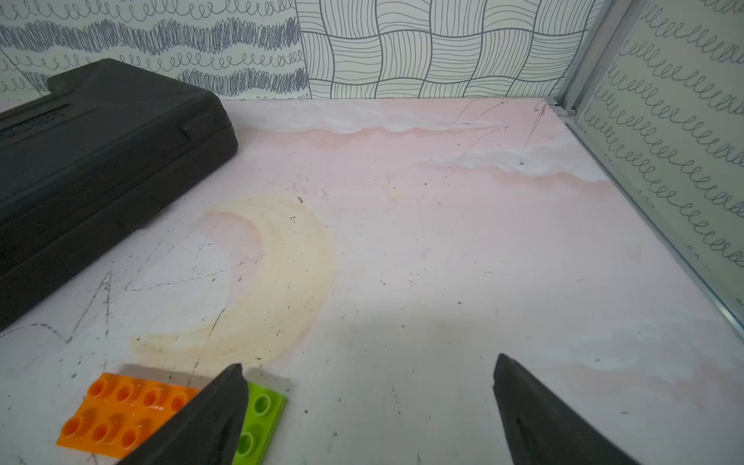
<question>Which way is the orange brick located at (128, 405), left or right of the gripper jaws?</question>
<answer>Left</answer>
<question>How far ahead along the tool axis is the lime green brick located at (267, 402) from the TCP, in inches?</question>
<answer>0.9 inches</answer>
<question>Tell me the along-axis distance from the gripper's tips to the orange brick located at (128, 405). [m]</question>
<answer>0.021 meters</answer>
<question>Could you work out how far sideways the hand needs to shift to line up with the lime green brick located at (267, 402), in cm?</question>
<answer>Left 5.5 centimeters</answer>
